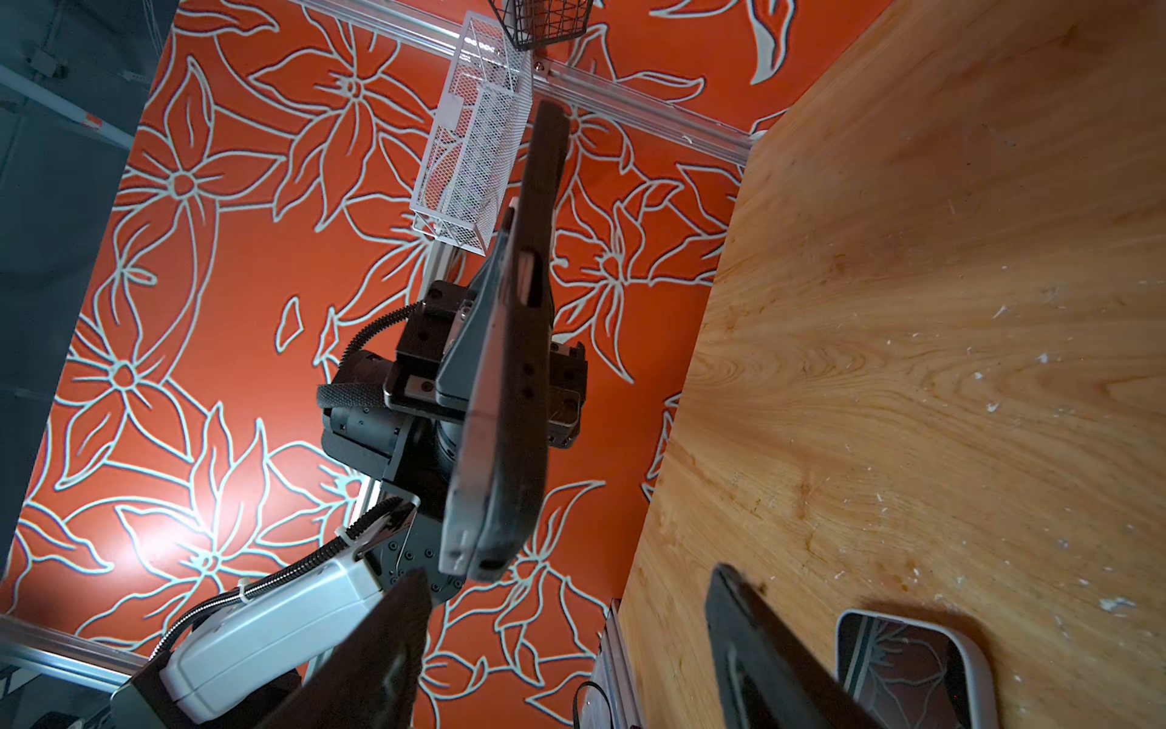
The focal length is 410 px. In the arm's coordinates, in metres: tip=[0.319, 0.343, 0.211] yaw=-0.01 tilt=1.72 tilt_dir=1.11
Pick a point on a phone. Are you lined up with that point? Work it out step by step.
Phone: pixel (905, 675)
Where the gripper would land if lowered straight down: (565, 586)
Error right in the image ≈ -0.034 m (measured parallel to the ground, though from here the point appears right of the landing spot)
Error up in the image ≈ 0.094 m (measured parallel to the ground, though from here the point appears below the landing spot)
Image right, in the arm's axes = (cos(yaw), sin(yaw)) = (cos(-0.01), sin(-0.01)) = (1.000, -0.010)
Image up, in the arm's axes = (-sin(yaw), cos(yaw)) = (0.010, 1.000)
Move = error right * image right + error up * image up = -0.034 * (1.000, -0.010) + 0.094 * (0.010, 1.000) = (-0.033, 0.094) m
Goal = tip + move = (0.319, 0.343) + (-0.033, 0.094) = (0.286, 0.437) m
Length of the move = sqrt((-0.033)^2 + 0.094^2) = 0.100 m
Lined up (within 0.02 m)? 0.100 >= 0.02, so no
